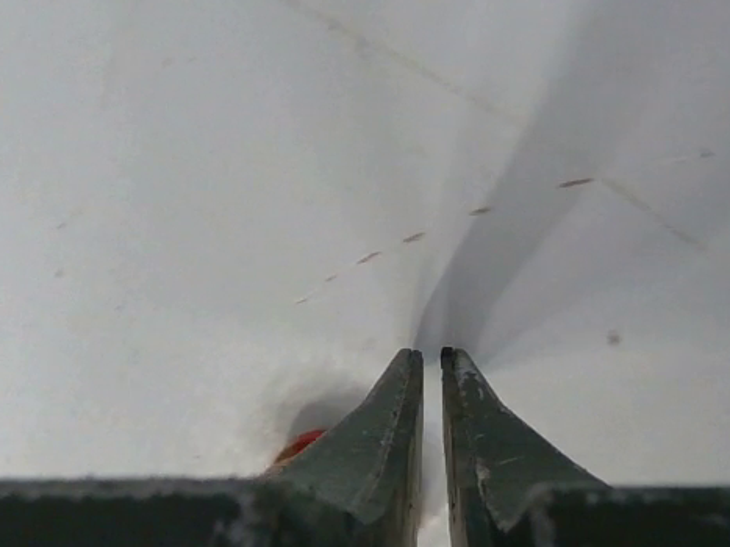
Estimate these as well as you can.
Q: What's the distance from my viewpoint to the spot at pixel (679, 127)?
A: ~115 millimetres
Q: What distance is the spot at pixel (263, 450) from the camera at?
A: ~177 millimetres
Q: For this image, determine the depth of the spot at pixel (155, 274).
A: ~163 millimetres
Q: Find the distance between the spot at pixel (693, 257) and the camera.
A: ~124 millimetres
Q: Taking depth into account, what's the distance between the spot at pixel (153, 383) and the spot at pixel (155, 274)?
A: ~32 millimetres
Q: distance the spot at pixel (402, 3) and the spot at pixel (679, 127)
A: ~55 millimetres
Q: Ranking the spot at pixel (93, 25) and the spot at pixel (153, 383) by distance from the camera, which comes out farther?
A: the spot at pixel (153, 383)
Q: What's the distance from my viewpoint to the spot at pixel (402, 3)?
A: ~122 millimetres
